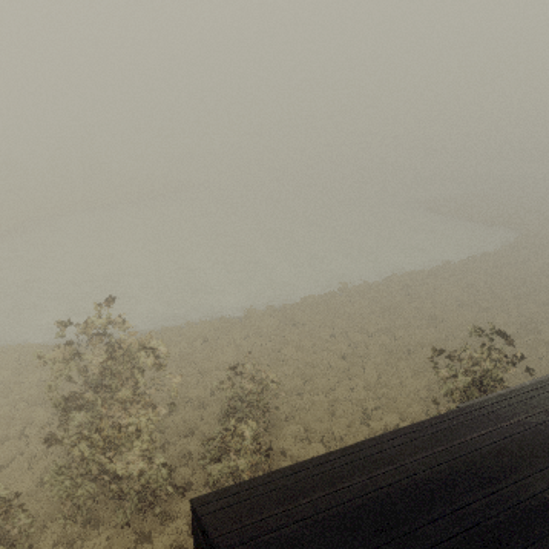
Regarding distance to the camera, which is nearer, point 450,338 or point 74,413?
point 74,413

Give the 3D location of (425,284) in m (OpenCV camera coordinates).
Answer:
(10.21, 0.69, 31.96)

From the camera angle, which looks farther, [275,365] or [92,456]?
[275,365]

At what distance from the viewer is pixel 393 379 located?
2018 cm

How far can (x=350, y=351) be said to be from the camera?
76.2ft

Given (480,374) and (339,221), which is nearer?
(480,374)

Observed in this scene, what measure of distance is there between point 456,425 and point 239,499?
4238 millimetres

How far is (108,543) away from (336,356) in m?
12.3

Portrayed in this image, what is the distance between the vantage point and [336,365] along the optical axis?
71.6ft

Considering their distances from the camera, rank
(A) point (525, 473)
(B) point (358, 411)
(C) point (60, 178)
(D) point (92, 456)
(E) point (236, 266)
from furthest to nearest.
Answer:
(C) point (60, 178)
(E) point (236, 266)
(B) point (358, 411)
(D) point (92, 456)
(A) point (525, 473)

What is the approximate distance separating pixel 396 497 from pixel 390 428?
11.3m

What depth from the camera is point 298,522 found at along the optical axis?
21.7 ft

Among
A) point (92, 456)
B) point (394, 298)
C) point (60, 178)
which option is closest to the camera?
point (92, 456)

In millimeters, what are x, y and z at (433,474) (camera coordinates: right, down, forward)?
(2512, 3146, 7399)
